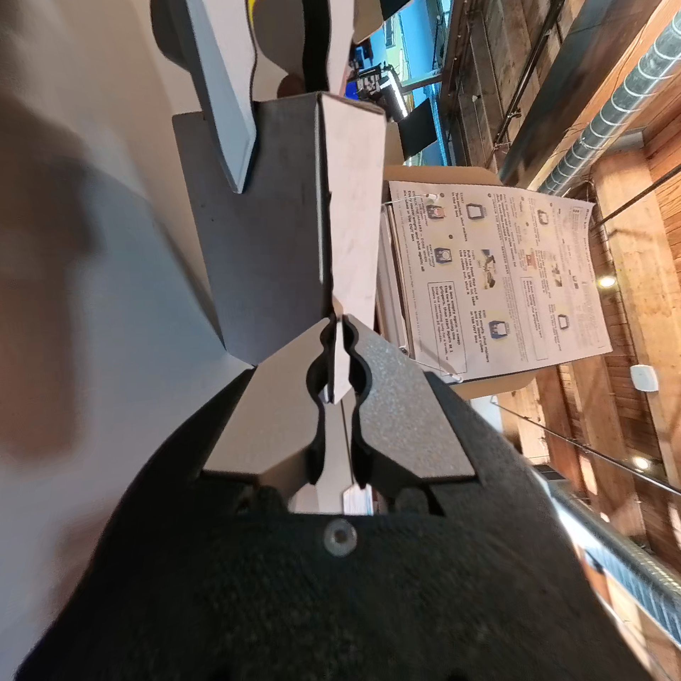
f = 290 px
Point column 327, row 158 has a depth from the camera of 115 millimeters.
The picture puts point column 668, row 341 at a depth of 2645 millimeters.
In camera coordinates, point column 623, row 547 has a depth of 2866 millimeters.
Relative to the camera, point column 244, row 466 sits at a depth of 65 millimeters.
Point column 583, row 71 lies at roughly 2313 millimeters from the camera.
